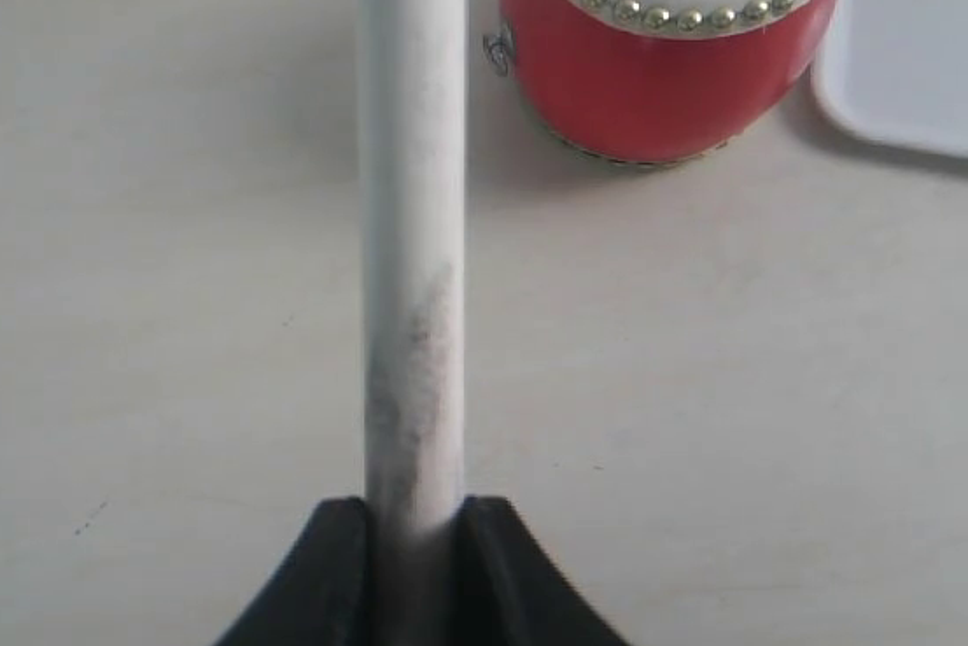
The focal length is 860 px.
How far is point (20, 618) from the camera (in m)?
0.34
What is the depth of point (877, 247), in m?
0.38
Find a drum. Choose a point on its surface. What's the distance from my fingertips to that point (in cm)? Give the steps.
Where the fingertips would meet: at (415, 562), depth ≈ 12.0 cm
Drum: at (662, 72), depth ≈ 33.1 cm
Forward = object depth - fingertip depth = 33.1 - 12.0 = 21.1 cm
Right of the fingertips ≈ 9.7 cm
Down from the fingertips ≈ -13.1 cm
Total distance = √(forward² + right² + down²) = √(21.1² + 9.7² + (-13.1)²) = 26.7 cm
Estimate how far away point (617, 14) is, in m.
0.32
